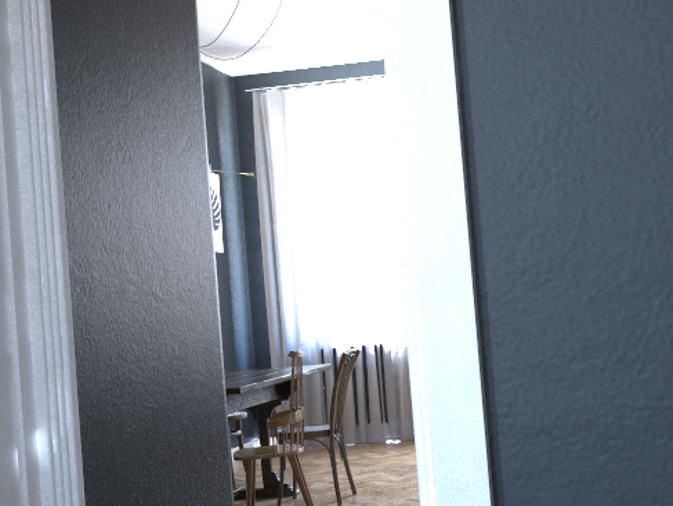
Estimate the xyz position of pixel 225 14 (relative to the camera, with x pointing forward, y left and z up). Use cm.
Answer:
(804, 71, 154)

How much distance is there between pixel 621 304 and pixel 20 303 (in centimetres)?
160

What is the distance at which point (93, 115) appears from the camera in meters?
3.20

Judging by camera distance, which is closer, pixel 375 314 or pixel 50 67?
pixel 50 67

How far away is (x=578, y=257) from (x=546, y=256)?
0.14 feet

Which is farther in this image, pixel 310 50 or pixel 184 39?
pixel 310 50

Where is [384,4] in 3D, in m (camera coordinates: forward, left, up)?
(1.68, -0.07, 0.34)

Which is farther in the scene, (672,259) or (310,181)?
(310,181)

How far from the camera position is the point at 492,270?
1634 mm

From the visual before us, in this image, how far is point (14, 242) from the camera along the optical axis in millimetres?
2779

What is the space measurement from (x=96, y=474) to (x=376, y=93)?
6.60m

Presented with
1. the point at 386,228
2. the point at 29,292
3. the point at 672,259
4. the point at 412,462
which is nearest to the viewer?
the point at 672,259

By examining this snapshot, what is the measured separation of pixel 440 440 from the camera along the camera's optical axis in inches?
63.7

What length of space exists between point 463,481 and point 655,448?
26 cm

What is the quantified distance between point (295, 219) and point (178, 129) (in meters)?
5.81

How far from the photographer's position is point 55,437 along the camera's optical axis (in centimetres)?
280

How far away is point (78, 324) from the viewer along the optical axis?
3025 mm

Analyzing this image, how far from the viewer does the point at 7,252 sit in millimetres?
2764

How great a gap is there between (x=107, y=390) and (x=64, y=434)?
34cm

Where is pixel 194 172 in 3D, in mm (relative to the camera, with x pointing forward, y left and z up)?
(3854, 436, 250)

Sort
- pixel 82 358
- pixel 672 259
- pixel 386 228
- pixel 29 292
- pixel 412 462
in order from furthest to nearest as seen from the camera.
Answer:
pixel 386 228 → pixel 412 462 → pixel 82 358 → pixel 29 292 → pixel 672 259

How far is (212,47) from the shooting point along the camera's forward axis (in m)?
9.01

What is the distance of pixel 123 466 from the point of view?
320 centimetres
